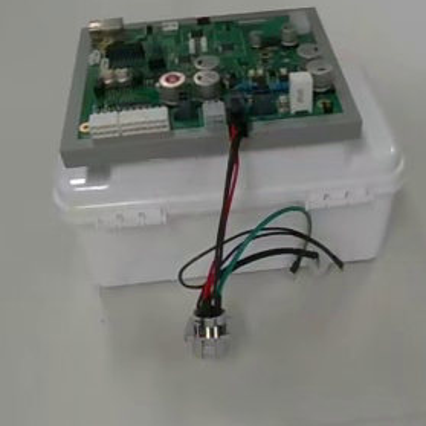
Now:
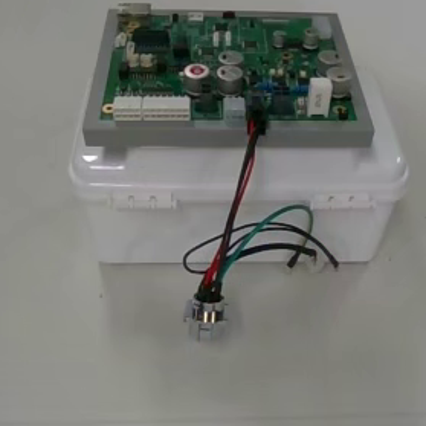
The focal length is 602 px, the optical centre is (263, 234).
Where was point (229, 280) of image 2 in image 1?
[229, 291]
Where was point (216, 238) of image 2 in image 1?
[210, 250]
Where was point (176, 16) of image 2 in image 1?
[150, 27]
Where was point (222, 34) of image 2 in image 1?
[197, 40]
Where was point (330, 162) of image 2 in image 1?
[320, 159]
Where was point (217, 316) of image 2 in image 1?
[220, 331]
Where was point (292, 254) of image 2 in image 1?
[293, 258]
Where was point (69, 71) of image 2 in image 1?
[55, 97]
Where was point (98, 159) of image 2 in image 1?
[82, 181]
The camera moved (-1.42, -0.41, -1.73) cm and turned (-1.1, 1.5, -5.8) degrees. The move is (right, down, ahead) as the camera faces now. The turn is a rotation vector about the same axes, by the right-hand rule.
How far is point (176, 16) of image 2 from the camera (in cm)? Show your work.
In image 1: (150, 27)
Lens distortion: small
Corrected for the turn = (150, 27) rotated by (1.1, -1.5, 5.8) degrees = (155, 2)
Parallax in x = 155 - 176 = -21 px
Pixels from centre = 155 - 263 = -108 px
Depth = (focal length * move right - pixels from centre * move ahead) / parallax = (602 * (-1.42) - (-108) * (-1.73)) / (-21) = (-854.84 - 186.84) / (-21) = -1041.68 / (-21) = 49.6 cm
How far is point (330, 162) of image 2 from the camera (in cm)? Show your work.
In image 1: (320, 159)
Lens distortion: small
Corrected for the turn = (320, 159) rotated by (1.1, -1.5, 5.8) degrees = (312, 153)
Parallax in x = 312 - 330 = -18 px
Pixels from centre = 312 - 263 = 49 px
Depth = (focal length * move right - pixels from centre * move ahead) / parallax = (602 * (-1.42) - 49 * (-1.73)) / (-18) = (-854.84 - (-84.77)) / (-18) = -770.07 / (-18) = 42.8 cm
